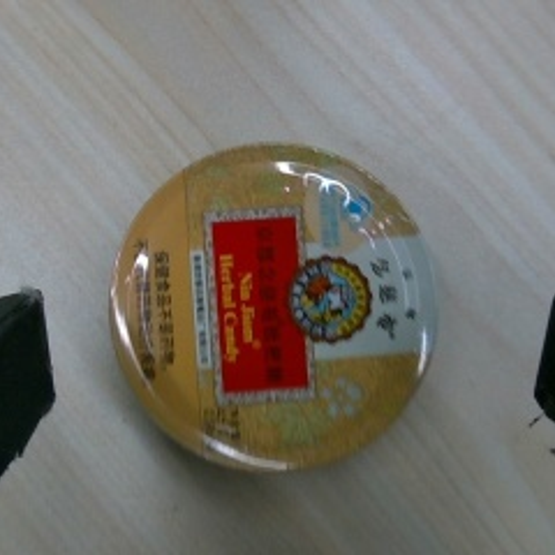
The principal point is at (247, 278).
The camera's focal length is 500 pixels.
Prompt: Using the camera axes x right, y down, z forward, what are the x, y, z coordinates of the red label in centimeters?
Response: [0.2, -0.7, 10.6]

